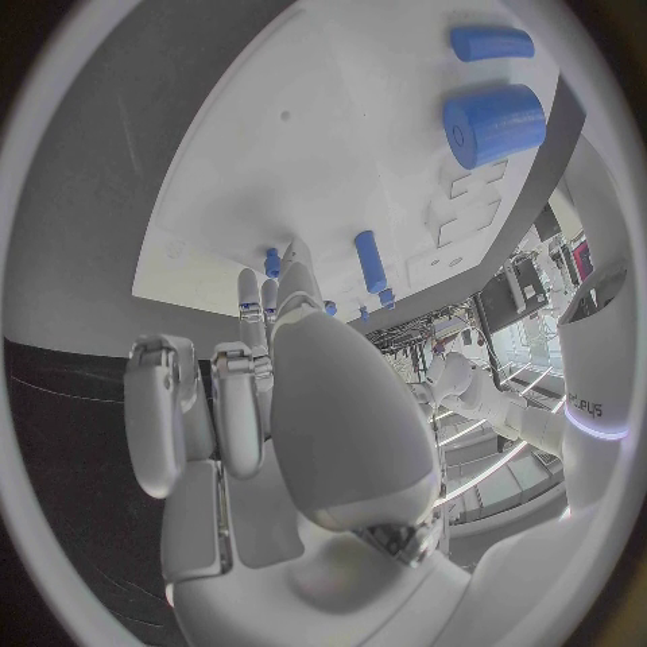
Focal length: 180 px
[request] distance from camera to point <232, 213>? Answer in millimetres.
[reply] 98 millimetres.
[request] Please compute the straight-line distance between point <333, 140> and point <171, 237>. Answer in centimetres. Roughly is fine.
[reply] 12 centimetres.
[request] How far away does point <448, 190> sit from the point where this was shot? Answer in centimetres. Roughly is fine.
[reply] 10 centimetres.
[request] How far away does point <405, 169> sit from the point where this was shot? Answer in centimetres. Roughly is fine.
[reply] 10 centimetres.
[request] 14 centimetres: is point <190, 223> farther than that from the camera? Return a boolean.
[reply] False
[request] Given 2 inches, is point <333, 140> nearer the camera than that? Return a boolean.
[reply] False
